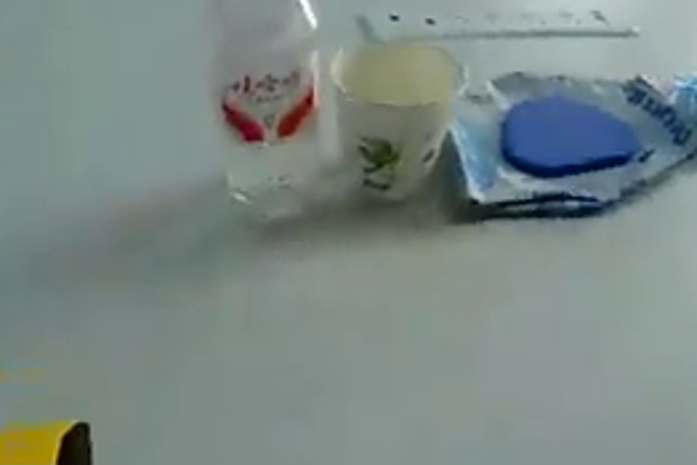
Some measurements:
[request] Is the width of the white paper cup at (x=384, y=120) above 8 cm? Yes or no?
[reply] no
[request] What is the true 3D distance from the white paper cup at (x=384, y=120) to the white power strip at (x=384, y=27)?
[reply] 22.8 cm
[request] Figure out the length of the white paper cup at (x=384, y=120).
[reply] 9.1 cm
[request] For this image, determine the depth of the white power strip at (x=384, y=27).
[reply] 49.3 cm
